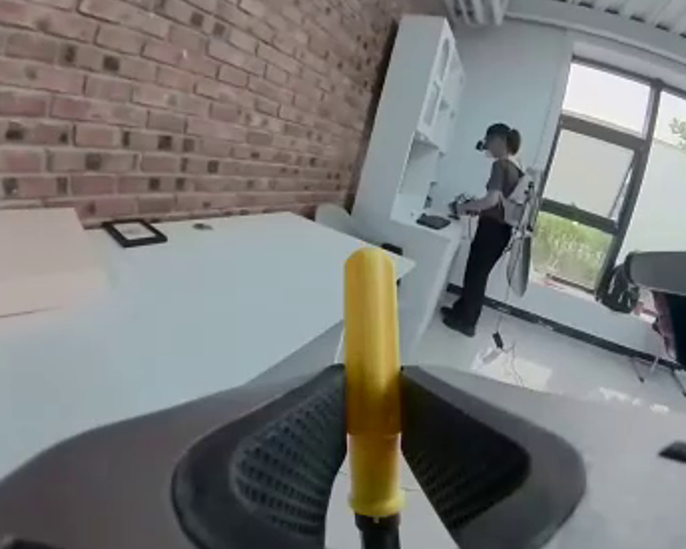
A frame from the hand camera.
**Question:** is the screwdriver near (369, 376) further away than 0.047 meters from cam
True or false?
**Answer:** True.

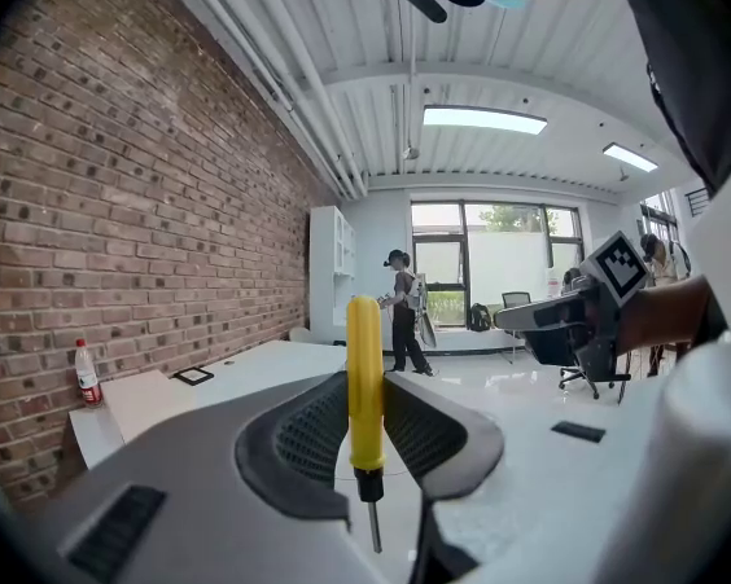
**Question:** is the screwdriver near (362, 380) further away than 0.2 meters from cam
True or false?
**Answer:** False.

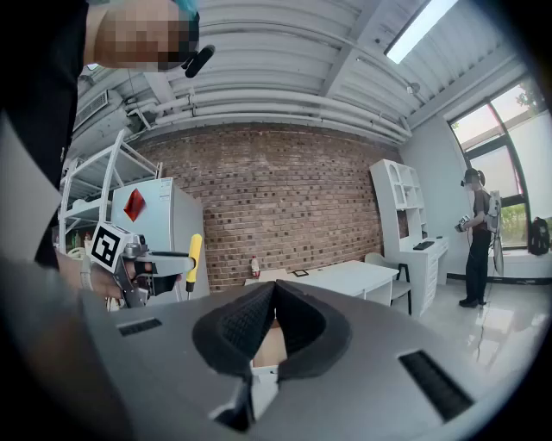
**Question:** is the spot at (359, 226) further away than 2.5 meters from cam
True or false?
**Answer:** False.

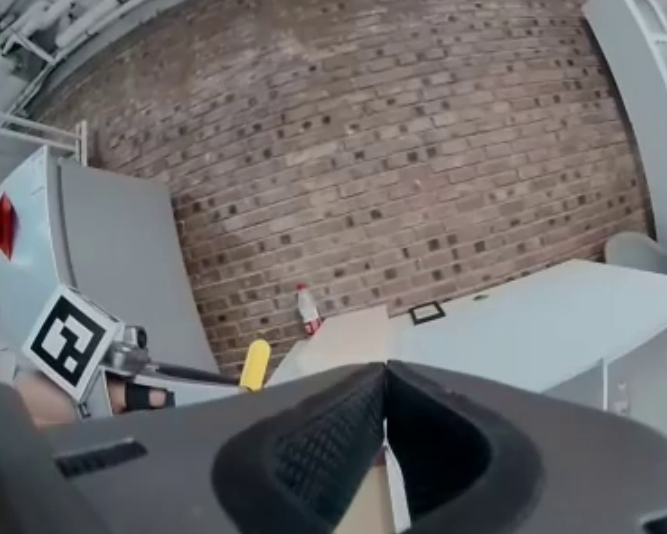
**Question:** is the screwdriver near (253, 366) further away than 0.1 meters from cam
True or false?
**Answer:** True.

